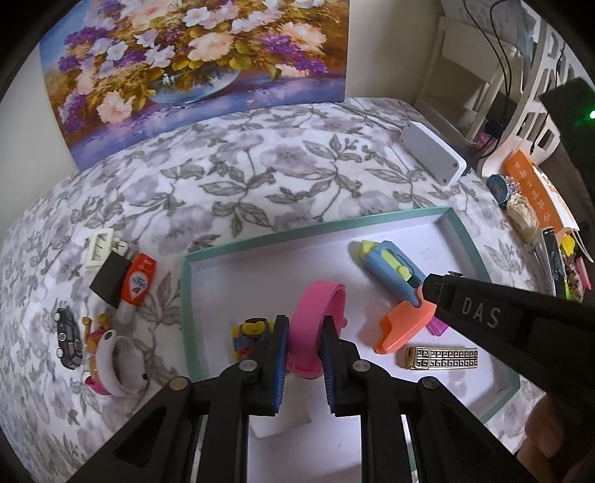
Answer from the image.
the surface at (145,242) z-depth (centimetres):
22
camera-to-surface at (311,67) distance (centimetres):
30
the surface at (150,263) z distance from camera (centimetres):
19
nearer item, the surface at (205,250) vs the surface at (353,357):
surface at (353,357)
the surface at (196,140) depth estimate (centimetres):
30
d(the surface at (353,357), the surface at (205,250)) (centimetres):
15
